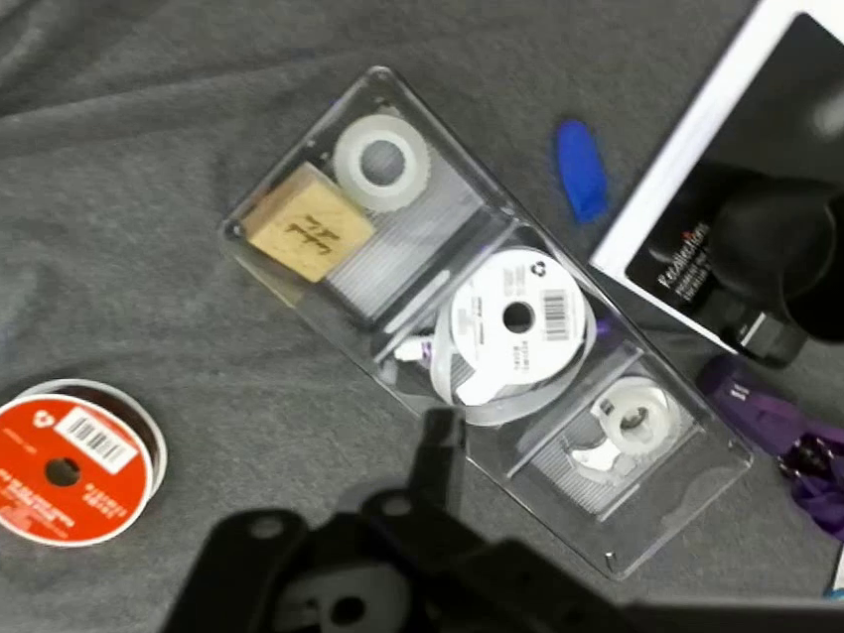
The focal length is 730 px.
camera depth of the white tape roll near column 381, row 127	412mm
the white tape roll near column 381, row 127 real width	54mm
